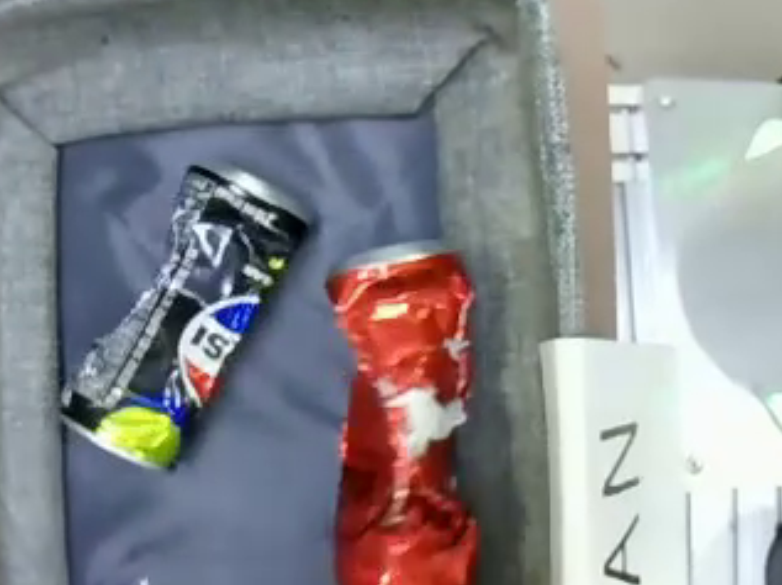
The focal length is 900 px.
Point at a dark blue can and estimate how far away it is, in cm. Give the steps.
Location: (173, 314)
Edges: (106, 451), (260, 178)
Size in pixels = √((260 - 106)² + (451 - 178)²) = 313 px
Real size ≈ 11.4 cm
Depth = focal length × real size / size in pixels = 900 × 11.4 / 313 = 32.8 cm
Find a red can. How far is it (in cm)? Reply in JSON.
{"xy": [403, 433], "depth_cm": 30.9}
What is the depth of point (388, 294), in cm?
31.0
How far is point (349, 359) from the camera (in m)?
0.356
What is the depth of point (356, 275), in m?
0.310
